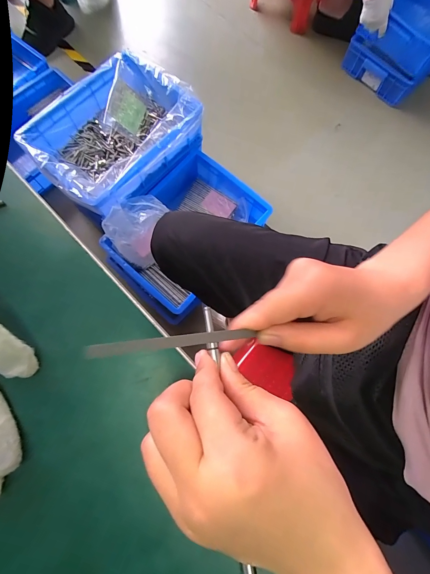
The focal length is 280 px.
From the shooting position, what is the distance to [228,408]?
13.2cm

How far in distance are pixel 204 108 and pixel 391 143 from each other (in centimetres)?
95.5

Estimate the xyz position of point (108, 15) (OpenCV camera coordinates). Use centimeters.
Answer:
(-42.8, -108.6, 110.3)

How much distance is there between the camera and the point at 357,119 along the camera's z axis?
1330 mm

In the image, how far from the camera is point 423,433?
257 millimetres

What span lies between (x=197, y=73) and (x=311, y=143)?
69.7 cm

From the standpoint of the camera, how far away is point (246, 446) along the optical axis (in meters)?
0.12

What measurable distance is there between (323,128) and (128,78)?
1.09 meters

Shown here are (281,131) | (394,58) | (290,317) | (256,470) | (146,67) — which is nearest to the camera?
(256,470)

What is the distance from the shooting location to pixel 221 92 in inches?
51.25

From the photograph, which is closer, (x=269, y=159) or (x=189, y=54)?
(x=189, y=54)

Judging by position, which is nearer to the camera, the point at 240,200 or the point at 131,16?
the point at 240,200

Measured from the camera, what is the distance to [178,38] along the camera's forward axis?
1.12m

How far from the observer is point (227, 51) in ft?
3.77

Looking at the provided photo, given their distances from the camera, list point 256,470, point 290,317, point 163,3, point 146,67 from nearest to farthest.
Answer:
point 256,470, point 290,317, point 146,67, point 163,3

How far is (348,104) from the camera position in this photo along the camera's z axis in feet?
4.19

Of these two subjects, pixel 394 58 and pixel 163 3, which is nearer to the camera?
pixel 394 58

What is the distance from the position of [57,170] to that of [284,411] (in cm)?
73.1

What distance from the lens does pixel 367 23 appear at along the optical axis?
3.039ft

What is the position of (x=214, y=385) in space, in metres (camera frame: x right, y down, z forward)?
(0.000, 0.052, 0.146)

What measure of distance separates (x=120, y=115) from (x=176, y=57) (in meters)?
0.68

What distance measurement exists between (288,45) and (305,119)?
0.35 meters

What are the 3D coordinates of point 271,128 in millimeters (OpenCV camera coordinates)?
(302, -844, 1465)
